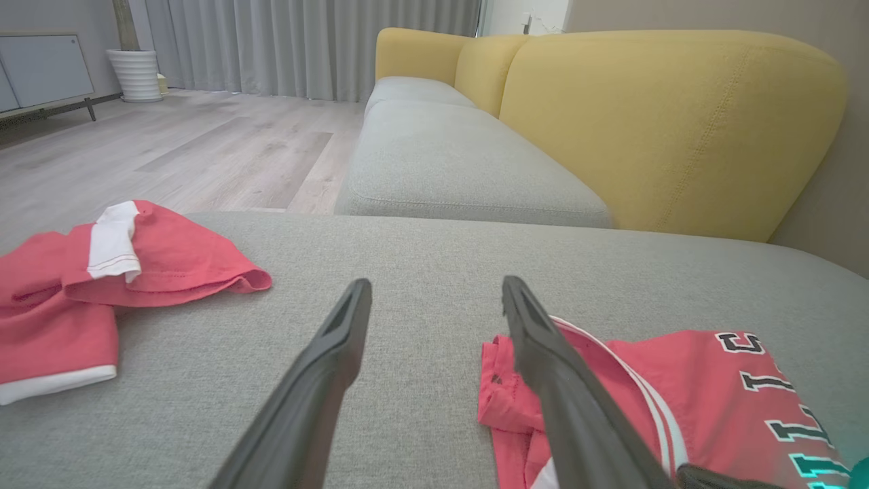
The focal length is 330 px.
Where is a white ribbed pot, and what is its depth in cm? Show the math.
Pixel: (134, 63)
Opposite edges: (117, 77), (157, 71)
Apparent span = √((157 − 117)² + (77 − 71)²) = 40 px
Actual span ≈ 28.7 cm
Distance from the camera = focal length × actual span ÷ apparent span = 330 × 28.7 ÷ 40 = 236.8 cm
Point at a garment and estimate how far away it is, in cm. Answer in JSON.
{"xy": [701, 391], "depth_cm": 19.5}
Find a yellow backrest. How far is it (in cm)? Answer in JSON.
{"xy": [686, 117], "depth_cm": 56.9}
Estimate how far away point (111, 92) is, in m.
2.446
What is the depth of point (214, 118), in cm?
232.0
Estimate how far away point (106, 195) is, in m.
1.180
